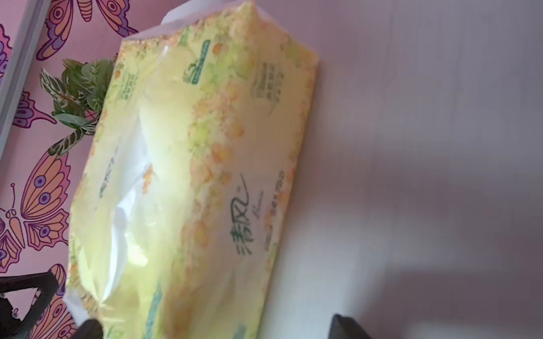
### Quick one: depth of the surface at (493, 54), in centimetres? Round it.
10 centimetres.

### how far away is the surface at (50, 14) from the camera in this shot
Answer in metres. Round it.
0.53 metres.

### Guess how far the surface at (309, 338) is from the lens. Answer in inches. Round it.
5 inches.

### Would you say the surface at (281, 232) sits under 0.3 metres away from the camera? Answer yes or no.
Yes.

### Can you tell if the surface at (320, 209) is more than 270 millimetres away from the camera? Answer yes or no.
No.

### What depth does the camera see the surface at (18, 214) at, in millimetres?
560 millimetres.

